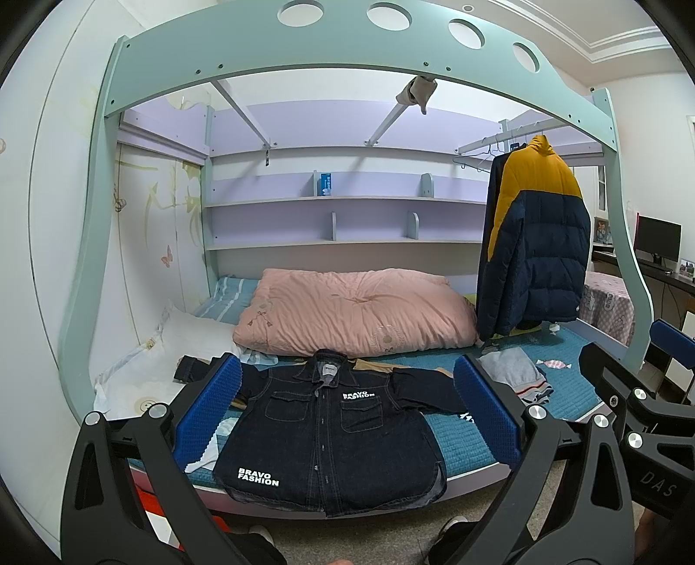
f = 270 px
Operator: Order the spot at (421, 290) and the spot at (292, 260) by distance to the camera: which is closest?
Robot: The spot at (421, 290)
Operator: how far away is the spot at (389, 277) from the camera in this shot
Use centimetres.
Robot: About 119.5 cm
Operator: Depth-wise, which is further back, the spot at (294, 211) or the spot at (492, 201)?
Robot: The spot at (294, 211)
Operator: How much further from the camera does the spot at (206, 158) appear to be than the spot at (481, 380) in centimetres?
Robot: About 117.5 cm
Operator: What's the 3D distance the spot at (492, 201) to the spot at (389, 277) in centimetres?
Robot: About 56.4 cm
